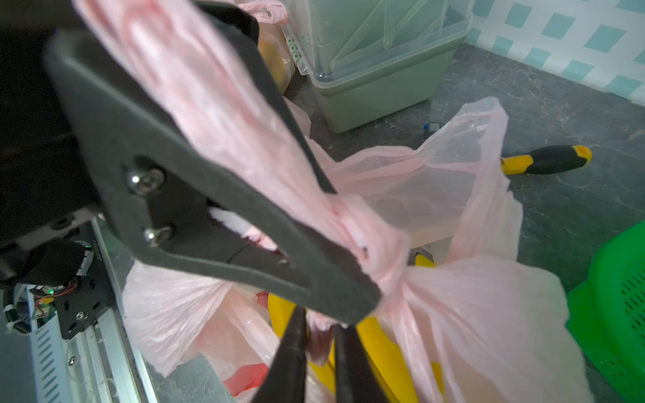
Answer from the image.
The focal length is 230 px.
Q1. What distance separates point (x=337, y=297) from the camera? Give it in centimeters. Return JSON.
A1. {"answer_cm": 6.0}

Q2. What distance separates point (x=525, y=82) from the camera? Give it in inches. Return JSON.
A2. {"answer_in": 14.8}

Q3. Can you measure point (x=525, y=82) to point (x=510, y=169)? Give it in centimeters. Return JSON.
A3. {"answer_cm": 18.9}

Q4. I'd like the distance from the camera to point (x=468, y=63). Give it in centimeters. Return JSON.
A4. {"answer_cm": 41.5}

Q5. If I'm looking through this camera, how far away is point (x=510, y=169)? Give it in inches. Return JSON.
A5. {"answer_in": 11.6}

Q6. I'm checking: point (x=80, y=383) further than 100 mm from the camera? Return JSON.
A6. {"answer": true}

